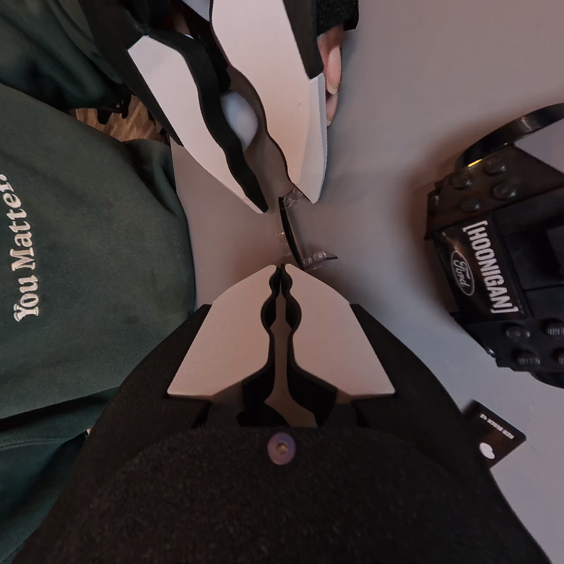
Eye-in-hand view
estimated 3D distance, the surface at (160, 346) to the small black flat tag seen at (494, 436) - 13.5 centimeters.
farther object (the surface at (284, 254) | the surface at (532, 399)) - The surface at (284, 254).
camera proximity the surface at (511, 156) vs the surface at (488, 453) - The surface at (511, 156).
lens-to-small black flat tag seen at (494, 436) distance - 9.6 centimeters.
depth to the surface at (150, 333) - 25.6 centimeters.
